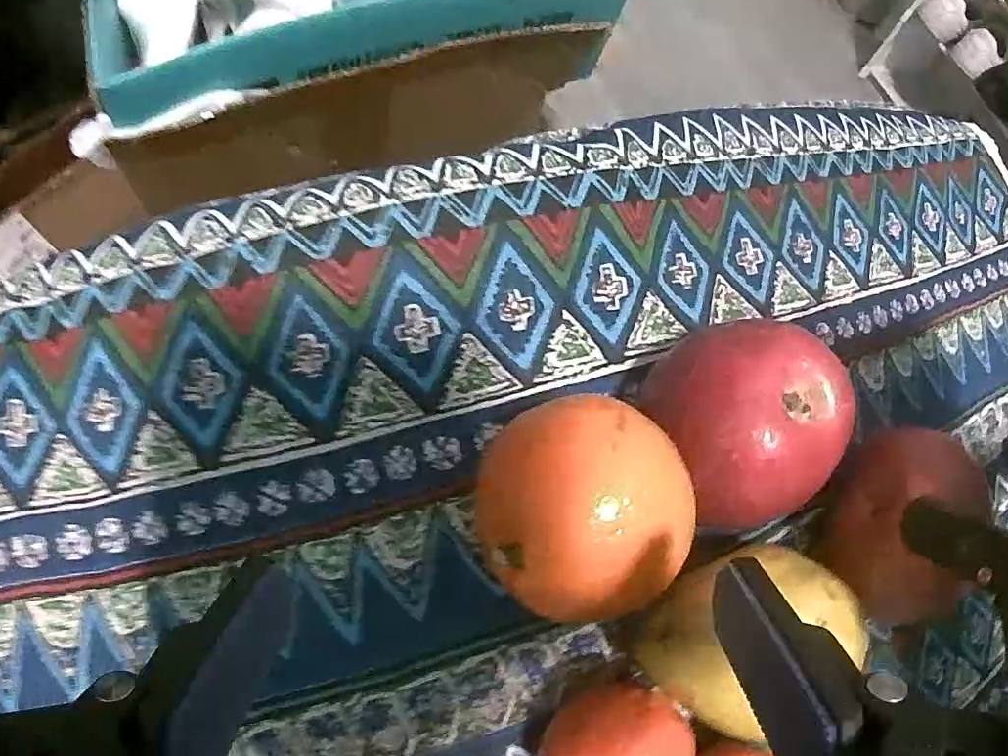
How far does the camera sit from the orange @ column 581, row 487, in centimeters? 14.3cm.
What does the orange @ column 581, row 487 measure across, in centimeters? 5.8cm.
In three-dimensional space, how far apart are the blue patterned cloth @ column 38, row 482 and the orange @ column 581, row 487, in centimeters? 16.7cm.
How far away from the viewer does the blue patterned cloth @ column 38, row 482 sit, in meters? 0.149m.
